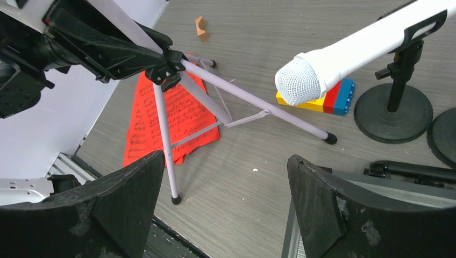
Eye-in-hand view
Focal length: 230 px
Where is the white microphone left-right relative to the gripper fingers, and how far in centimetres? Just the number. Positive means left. -8.5
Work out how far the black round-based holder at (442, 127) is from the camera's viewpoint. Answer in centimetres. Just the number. 36.1
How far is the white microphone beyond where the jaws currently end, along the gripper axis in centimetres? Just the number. 9.7
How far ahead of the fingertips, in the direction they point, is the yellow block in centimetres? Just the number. 23.9
